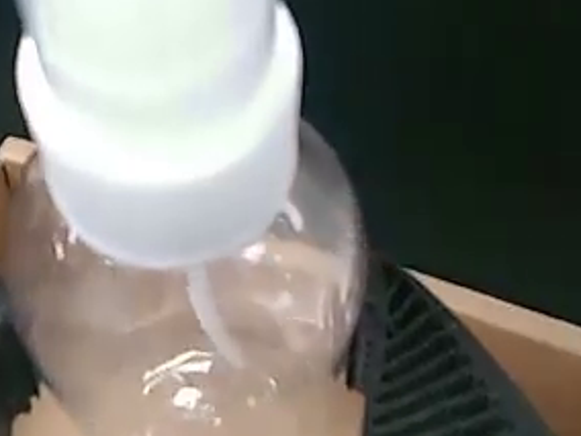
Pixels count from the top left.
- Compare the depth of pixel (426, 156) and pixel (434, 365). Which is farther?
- pixel (426, 156)
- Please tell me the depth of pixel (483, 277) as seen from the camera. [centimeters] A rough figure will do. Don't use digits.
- twenty-seven centimetres
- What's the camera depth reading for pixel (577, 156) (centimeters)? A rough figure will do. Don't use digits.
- twenty-nine centimetres
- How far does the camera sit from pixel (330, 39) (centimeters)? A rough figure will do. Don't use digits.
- thirty-one centimetres
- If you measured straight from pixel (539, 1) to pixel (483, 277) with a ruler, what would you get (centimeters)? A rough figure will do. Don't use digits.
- ten centimetres
